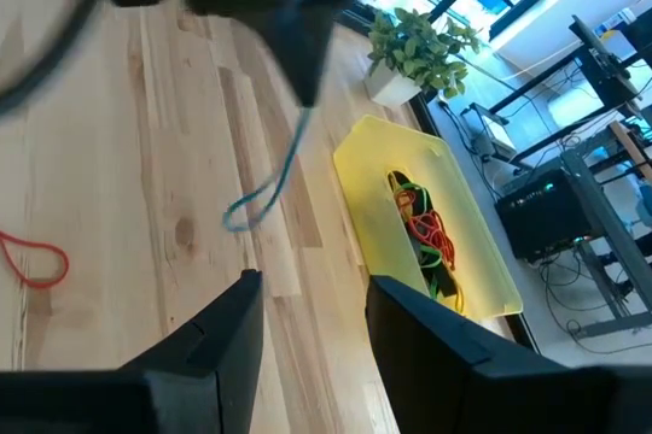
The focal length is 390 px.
The camera is separated from the bin at pixel (373,163) by 45 cm.
The left-right offset of the bin at pixel (373,163) with respect to the end effector is 9 cm right.
